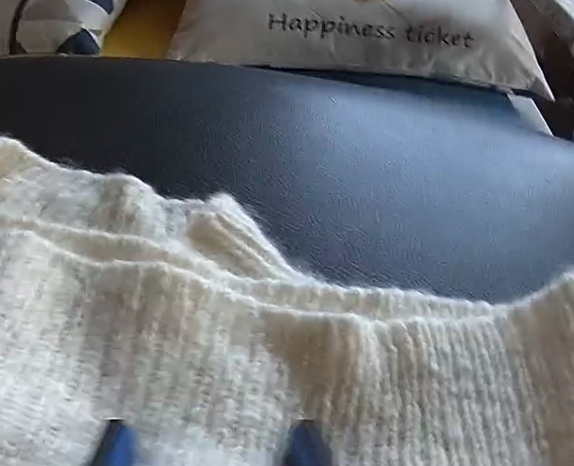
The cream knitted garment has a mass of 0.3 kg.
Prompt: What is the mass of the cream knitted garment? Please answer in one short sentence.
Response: The cream knitted garment has a mass of 0.3 kg.

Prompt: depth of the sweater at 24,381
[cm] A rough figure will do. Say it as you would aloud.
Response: Eleven centimetres

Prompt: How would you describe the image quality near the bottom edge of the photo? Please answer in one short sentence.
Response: The bottom edge of the photo is somewhat blurred, with the dark gripper tips lacking sharp detail.

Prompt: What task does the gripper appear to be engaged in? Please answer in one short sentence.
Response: The gripper appears to be handling or preparing to fold a knitted garment.

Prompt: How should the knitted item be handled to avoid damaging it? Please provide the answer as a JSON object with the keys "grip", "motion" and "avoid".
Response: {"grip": "gentle, holding a broad fold of fabric", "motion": "slow and smooth", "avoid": "snagging or stretching the knit"}

